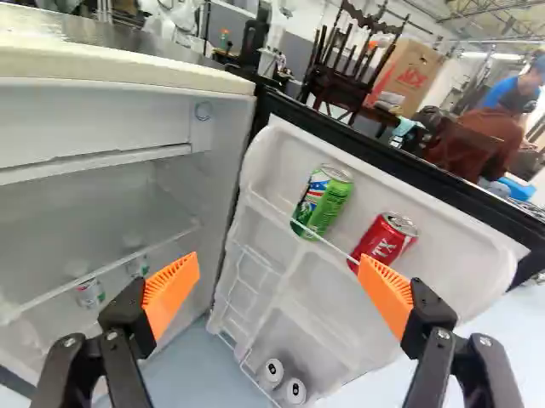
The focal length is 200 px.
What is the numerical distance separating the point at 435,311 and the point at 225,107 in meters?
0.424

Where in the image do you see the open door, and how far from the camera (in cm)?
(443, 263), 28.9 cm

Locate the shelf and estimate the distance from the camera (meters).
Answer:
(101, 270), 0.406 meters

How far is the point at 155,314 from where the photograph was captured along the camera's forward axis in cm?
11.7

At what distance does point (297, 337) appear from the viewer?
0.482 meters

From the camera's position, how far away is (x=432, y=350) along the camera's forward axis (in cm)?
9.4

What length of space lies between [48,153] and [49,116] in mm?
49

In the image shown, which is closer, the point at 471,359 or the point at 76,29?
the point at 471,359

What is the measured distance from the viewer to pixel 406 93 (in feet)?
6.812

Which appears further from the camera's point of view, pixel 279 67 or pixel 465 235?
pixel 279 67

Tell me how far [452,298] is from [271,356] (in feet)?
1.707

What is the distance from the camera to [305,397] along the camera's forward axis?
1.658 ft

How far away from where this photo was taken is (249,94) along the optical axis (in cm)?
34.8

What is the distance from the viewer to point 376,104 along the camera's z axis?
199.4cm

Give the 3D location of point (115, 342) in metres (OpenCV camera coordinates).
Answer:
(-0.078, 0.062, 0.094)

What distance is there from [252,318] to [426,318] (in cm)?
49.6

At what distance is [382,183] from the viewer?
288 mm

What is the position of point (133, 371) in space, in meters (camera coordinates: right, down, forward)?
(-0.062, 0.067, 0.083)

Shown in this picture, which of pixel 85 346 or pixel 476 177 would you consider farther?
pixel 476 177
